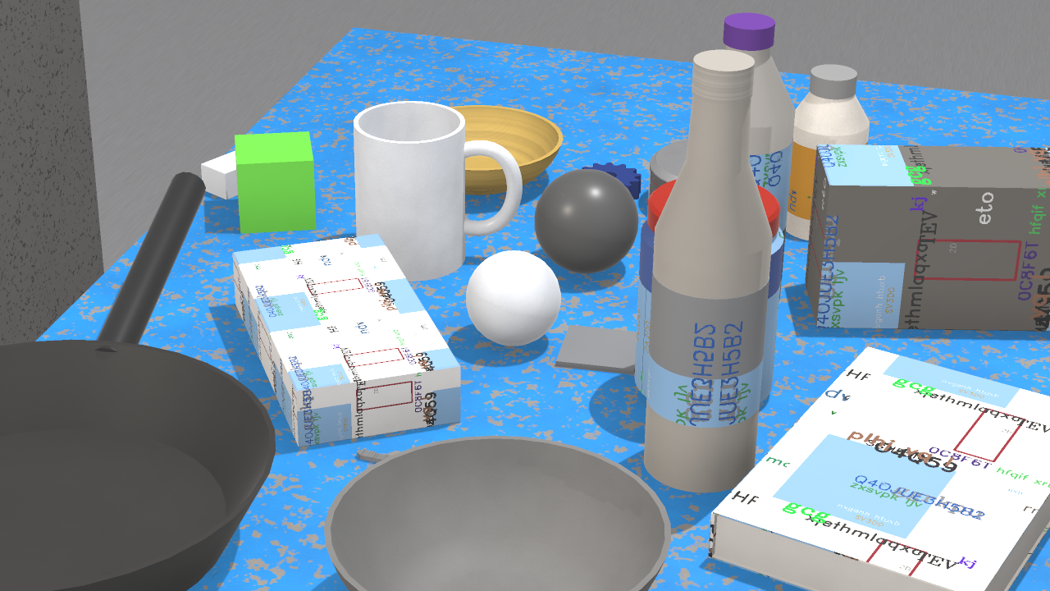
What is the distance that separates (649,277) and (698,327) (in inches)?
3.72

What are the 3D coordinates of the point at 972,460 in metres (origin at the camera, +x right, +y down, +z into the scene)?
(0.232, 0.085, 1.041)

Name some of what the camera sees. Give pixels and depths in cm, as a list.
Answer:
- ball [513,298]: 116.5 cm

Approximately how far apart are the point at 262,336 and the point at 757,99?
322mm

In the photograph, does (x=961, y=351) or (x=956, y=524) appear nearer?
(x=956, y=524)

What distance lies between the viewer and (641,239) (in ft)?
3.638

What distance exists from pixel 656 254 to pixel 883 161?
251 millimetres

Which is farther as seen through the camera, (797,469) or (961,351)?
(961,351)

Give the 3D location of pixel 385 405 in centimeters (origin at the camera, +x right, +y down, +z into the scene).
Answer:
(-7.7, 6.1, 110.0)

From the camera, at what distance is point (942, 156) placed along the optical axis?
1.221 metres

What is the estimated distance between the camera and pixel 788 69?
3.312m

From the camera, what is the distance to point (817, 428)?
1.067 meters

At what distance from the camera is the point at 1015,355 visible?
1198mm

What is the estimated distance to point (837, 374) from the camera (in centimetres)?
117.5

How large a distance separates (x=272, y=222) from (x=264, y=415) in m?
0.319

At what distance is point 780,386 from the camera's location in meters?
1.162

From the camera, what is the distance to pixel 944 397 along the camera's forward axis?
109.8 cm

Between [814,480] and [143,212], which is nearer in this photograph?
[814,480]
